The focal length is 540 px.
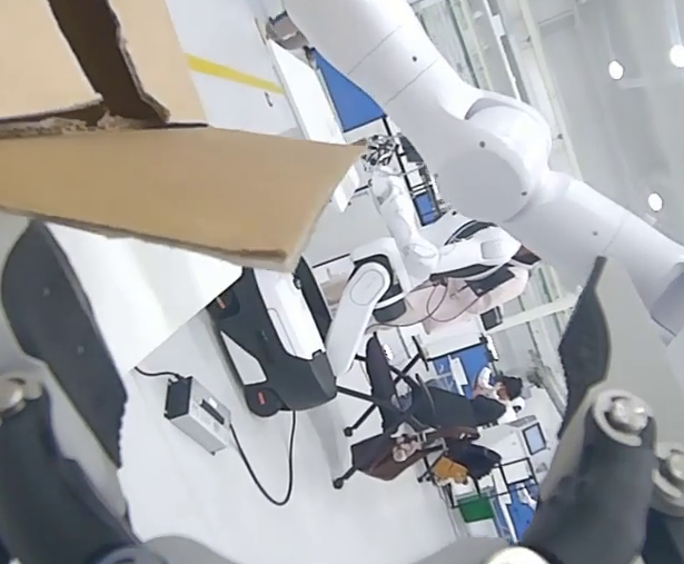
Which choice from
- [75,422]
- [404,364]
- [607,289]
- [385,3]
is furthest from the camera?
[404,364]

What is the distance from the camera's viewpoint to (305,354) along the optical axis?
2.04 m

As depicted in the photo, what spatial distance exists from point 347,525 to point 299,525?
59.5 cm

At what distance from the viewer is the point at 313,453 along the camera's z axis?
271.8 cm

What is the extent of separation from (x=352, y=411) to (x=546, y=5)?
4.90m

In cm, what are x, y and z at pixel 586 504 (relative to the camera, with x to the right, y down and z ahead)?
(3.2, 3.0, 7.3)

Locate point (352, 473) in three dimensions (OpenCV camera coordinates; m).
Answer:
(0.054, 1.030, 2.957)

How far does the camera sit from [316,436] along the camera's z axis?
283.0 centimetres

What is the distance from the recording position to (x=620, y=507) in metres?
0.07

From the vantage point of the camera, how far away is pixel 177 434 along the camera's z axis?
1.66 m

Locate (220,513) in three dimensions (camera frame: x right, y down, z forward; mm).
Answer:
(-393, 750, 1763)

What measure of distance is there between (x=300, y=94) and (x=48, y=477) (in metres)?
1.87

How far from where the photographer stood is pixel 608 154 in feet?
19.63

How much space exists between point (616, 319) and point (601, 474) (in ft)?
0.12

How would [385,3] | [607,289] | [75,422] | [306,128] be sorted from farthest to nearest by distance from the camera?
[306,128] → [385,3] → [607,289] → [75,422]

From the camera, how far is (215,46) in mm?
3191

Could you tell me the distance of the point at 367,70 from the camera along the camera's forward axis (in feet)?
1.68

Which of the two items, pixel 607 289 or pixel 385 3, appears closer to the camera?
pixel 607 289

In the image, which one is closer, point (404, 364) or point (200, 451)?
point (200, 451)

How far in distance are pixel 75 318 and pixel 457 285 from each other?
2.11m

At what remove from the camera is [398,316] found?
2220 mm

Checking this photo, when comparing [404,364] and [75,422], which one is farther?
[404,364]

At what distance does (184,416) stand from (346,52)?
4.496 feet
